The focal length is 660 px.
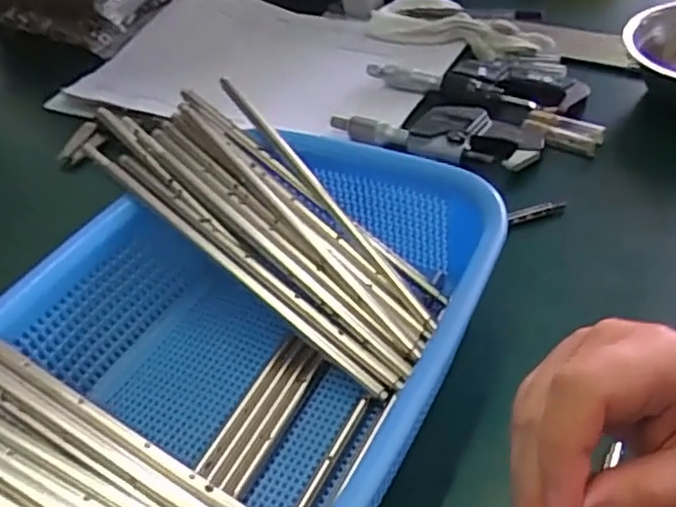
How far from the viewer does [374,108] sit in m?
0.575

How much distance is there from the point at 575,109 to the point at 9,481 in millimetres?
419

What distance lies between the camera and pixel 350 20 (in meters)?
0.649

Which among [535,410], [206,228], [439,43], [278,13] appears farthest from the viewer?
[278,13]

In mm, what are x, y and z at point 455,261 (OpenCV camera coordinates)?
(69, 5, 381)

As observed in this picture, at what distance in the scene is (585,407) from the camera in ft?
0.634

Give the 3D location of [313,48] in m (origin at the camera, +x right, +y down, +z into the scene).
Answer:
(-0.020, -0.191, 0.638)

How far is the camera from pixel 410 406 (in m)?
0.267

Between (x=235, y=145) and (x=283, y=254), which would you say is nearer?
(x=283, y=254)

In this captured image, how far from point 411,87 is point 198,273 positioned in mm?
242

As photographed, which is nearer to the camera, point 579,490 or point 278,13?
point 579,490

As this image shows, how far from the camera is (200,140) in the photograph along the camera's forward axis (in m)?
0.402

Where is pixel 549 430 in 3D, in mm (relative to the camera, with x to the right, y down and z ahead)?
(65, 55, 196)

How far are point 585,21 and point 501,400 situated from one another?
0.486 m

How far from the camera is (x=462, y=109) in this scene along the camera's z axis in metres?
0.487

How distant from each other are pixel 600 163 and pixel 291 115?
0.328 metres

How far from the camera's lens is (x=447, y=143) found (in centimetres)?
46.9

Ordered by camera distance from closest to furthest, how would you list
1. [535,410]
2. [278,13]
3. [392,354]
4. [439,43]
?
[535,410], [392,354], [439,43], [278,13]

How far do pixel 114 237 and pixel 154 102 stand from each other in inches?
8.95

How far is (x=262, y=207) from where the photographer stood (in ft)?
1.256

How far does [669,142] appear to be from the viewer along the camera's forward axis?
471 millimetres

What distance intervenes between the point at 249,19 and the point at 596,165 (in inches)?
14.79

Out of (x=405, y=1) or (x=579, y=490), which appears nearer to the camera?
(x=579, y=490)
